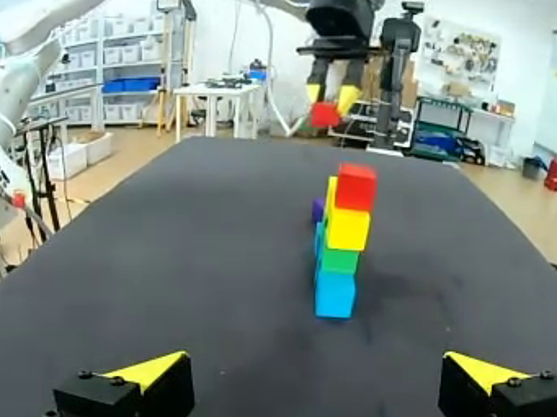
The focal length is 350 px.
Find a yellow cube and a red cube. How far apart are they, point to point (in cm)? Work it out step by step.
Yellow cube: pixel (348, 224), depth: about 27.7 cm
Red cube: pixel (356, 182), depth: about 26.8 cm
Gap across the image: about 3.4 cm
Depth gap = 27.7 - 26.8 = 0.9 cm
Distance = sqrt(gap across the image^2 + depth gap^2) = sqrt(3.4^2 + 0.9^2) = 3.5 cm
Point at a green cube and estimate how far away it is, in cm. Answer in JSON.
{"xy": [338, 260], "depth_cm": 28.8}
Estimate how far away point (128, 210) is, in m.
0.419
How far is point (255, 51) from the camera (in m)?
3.917
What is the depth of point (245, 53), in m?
3.921
